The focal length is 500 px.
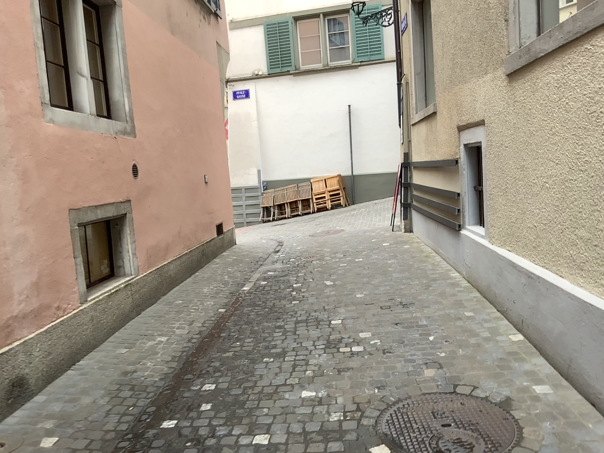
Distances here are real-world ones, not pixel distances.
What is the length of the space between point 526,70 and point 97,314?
12.7 ft

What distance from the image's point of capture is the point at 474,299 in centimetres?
473

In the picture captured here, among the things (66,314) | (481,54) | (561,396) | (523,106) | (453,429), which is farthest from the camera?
(481,54)

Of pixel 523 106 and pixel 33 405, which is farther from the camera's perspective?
pixel 523 106

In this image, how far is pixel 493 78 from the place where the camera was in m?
4.11

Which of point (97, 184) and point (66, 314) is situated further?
point (97, 184)

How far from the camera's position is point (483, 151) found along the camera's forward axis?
4570 mm

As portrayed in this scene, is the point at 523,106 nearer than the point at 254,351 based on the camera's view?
Yes

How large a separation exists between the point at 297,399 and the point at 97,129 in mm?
3013

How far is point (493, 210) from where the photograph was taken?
4.36 m

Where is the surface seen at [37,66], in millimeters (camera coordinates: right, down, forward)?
(-1875, -1163, 3637)

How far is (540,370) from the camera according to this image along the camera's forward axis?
10.3 feet

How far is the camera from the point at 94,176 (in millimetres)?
4375

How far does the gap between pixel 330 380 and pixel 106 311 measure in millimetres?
2247

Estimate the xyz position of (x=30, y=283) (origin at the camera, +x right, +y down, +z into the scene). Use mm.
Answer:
(-1856, 393, 3504)

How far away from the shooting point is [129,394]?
136 inches

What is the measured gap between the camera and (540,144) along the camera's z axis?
3314 millimetres

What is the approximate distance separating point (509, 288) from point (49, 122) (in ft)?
12.3

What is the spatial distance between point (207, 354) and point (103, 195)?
67.0 inches

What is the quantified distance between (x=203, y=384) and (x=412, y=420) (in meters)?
1.50

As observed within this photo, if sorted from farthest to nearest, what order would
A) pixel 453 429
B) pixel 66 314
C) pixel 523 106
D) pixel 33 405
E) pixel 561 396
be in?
pixel 66 314
pixel 523 106
pixel 33 405
pixel 561 396
pixel 453 429

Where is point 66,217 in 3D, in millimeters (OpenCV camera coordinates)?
(-1783, -75, 3881)

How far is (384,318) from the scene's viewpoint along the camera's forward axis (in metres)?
4.51
